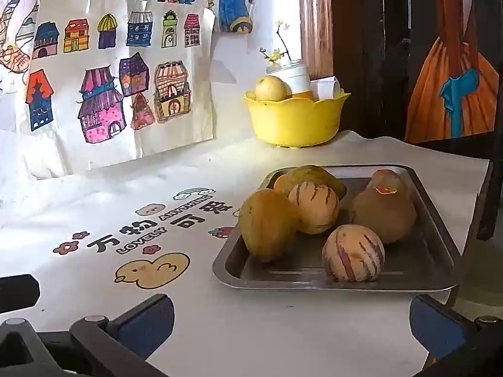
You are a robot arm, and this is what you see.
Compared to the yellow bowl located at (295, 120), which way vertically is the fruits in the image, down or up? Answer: Down.
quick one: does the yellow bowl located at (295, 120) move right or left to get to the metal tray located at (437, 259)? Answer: Right.
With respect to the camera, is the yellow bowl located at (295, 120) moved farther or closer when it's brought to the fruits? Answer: Closer.
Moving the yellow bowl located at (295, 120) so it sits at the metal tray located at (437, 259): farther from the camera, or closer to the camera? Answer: Closer.
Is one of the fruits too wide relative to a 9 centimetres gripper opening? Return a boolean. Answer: False
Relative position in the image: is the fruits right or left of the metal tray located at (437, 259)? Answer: Left.
